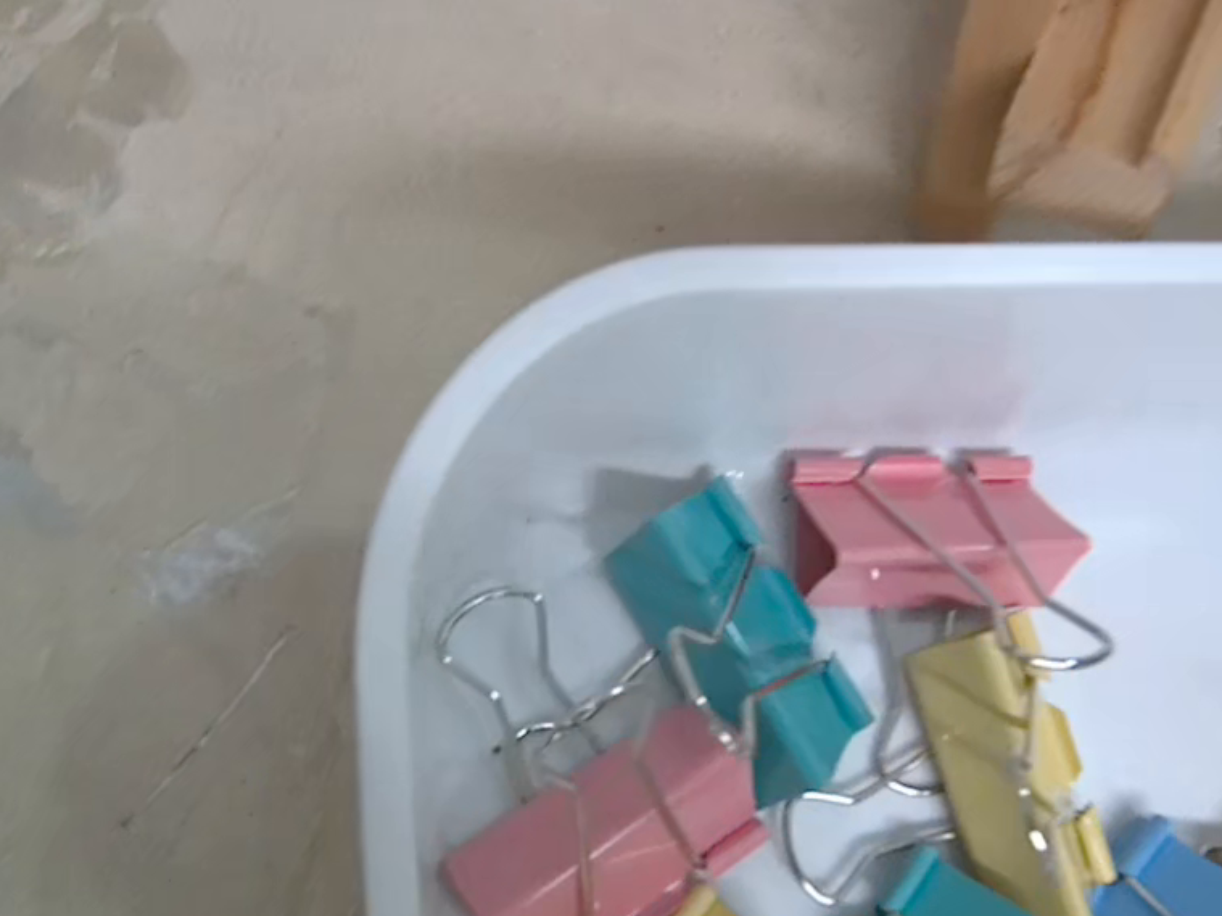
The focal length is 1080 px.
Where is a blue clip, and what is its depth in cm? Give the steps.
Pixel: (689, 573)
Opposite edges: (657, 515), (830, 779)
Apparent size = √((830 − 657)² + (779 − 515)²) = 316 px
Real size ≈ 5.0 cm
Distance = focal length × real size ÷ apparent size = 1080 × 5.0 ÷ 316 = 17.1 cm
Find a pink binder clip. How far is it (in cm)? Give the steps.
Pixel: (915, 527)
Opposite edges: (797, 529), (1076, 529)
Apparent size = 1076 − 797 = 279 px
Real size ≈ 5.1 cm
Distance = focal length × real size ÷ apparent size = 1080 × 5.1 ÷ 279 = 19.7 cm
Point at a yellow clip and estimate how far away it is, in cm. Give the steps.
Pixel: (968, 680)
Opposite edges: (949, 804), (1079, 761)
Apparent size = √((1079 − 949)² + (804 − 761)²) = 137 px
Real size ≈ 2.6 cm
Distance = focal length × real size ÷ apparent size = 1080 × 2.6 ÷ 137 = 20.5 cm
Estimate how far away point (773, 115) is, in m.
0.215
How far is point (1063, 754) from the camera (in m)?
0.200
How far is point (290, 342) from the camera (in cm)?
18.8
